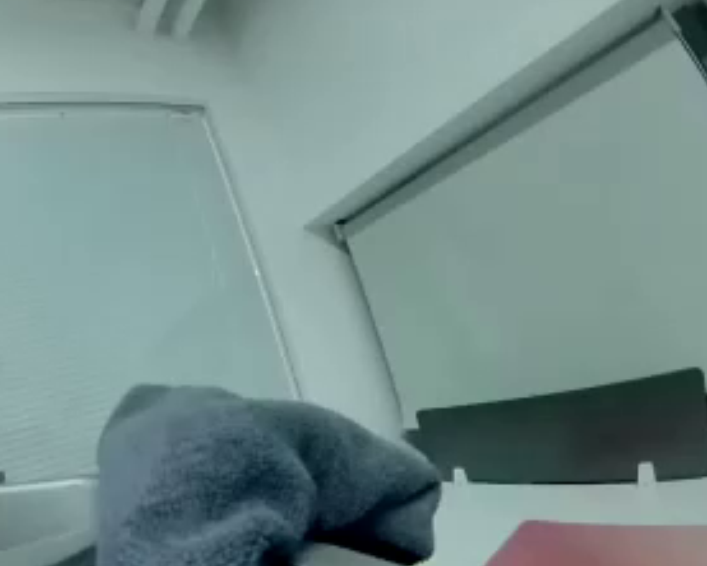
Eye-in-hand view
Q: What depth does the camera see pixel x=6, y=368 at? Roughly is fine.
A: roughly 0.66 m
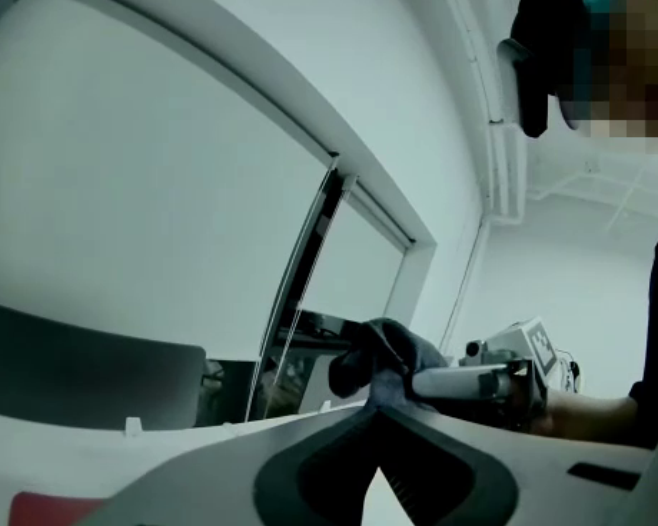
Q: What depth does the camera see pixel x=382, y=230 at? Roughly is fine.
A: roughly 1.20 m
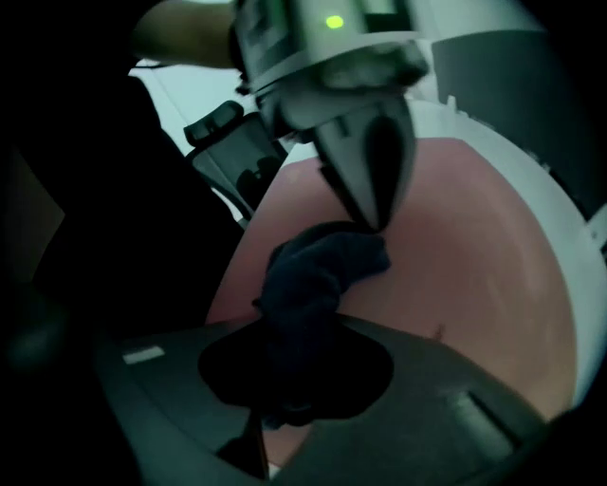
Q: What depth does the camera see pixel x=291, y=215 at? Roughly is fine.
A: roughly 0.23 m
